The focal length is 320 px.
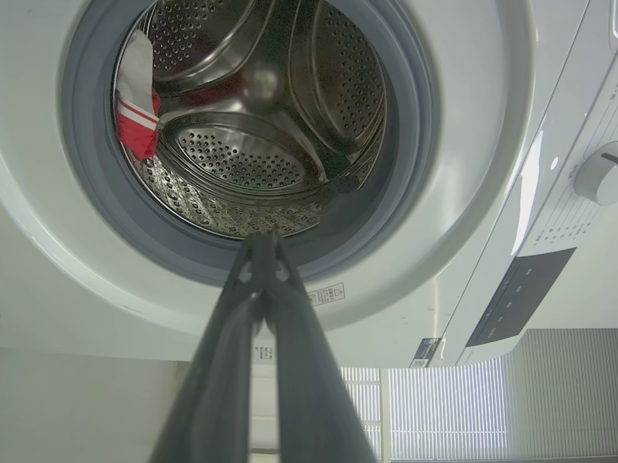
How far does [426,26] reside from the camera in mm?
249

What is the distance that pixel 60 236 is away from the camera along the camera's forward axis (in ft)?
1.077

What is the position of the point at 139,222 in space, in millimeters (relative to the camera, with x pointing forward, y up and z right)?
(334, 10, -190)

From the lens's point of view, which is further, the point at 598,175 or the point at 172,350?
the point at 172,350

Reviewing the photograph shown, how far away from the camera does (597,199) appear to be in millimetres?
316

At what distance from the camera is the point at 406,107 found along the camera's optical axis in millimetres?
277

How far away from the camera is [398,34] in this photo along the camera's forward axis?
251 millimetres

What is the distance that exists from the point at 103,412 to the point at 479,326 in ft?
3.354

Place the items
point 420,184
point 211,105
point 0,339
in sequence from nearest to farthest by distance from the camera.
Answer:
point 420,184, point 0,339, point 211,105

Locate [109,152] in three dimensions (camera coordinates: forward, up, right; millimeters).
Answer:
(313, 85, -215)

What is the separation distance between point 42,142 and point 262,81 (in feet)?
1.419

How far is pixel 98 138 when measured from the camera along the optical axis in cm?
28.8

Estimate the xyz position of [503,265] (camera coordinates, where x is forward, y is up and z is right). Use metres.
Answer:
(0.370, -0.037, 0.211)

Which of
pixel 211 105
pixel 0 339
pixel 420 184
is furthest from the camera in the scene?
pixel 211 105

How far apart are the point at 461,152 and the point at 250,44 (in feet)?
1.494

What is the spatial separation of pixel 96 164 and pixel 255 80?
0.408 m

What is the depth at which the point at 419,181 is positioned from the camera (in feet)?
1.048

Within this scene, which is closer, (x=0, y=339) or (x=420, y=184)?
(x=420, y=184)

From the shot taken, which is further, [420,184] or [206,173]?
[206,173]

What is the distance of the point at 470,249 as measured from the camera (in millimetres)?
351

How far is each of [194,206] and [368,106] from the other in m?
0.404

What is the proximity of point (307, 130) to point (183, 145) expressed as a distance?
276 mm

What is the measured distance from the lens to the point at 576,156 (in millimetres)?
306
